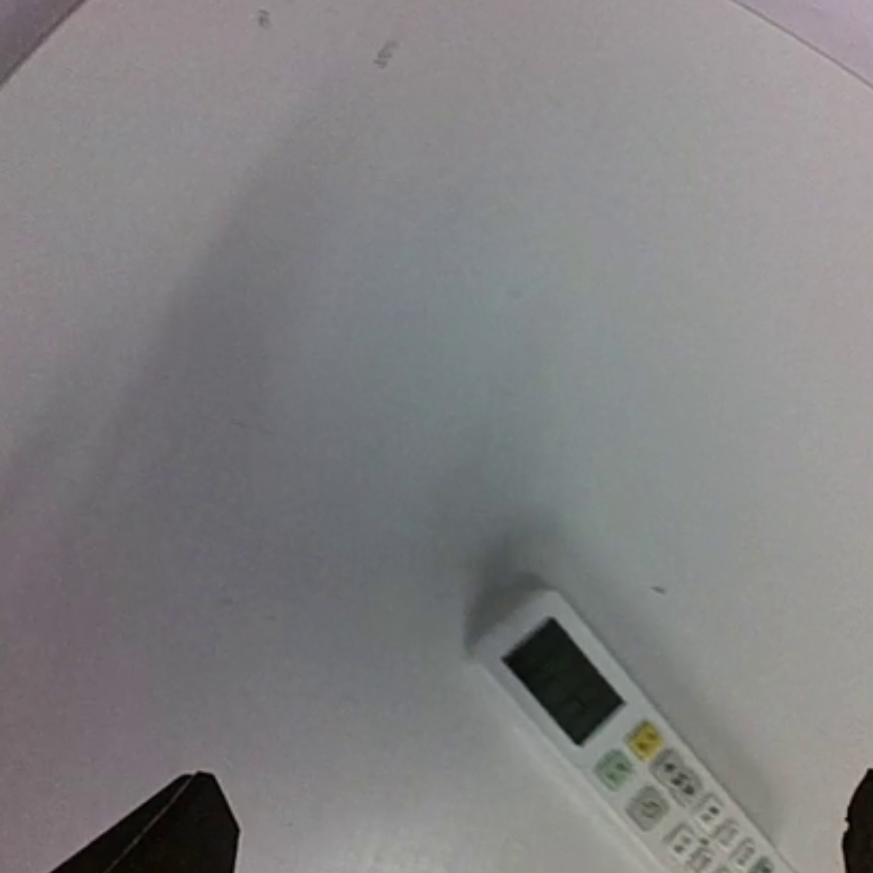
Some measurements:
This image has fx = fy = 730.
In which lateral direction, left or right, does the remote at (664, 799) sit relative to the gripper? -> right
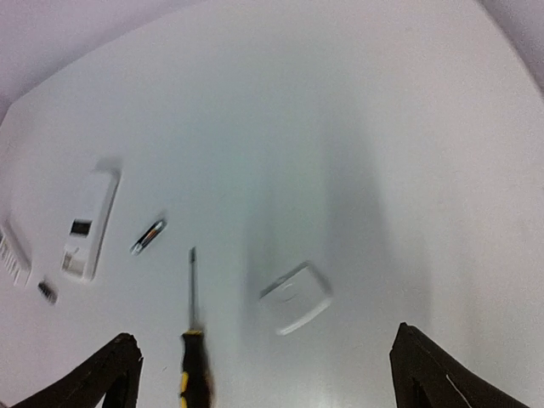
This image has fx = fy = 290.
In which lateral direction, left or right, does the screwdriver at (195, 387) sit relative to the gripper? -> left
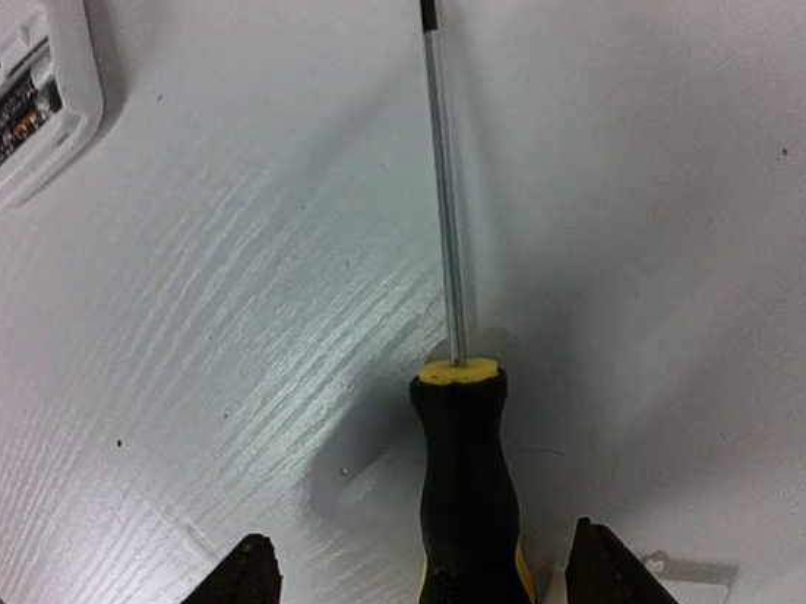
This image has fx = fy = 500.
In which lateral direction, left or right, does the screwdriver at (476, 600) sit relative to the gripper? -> right
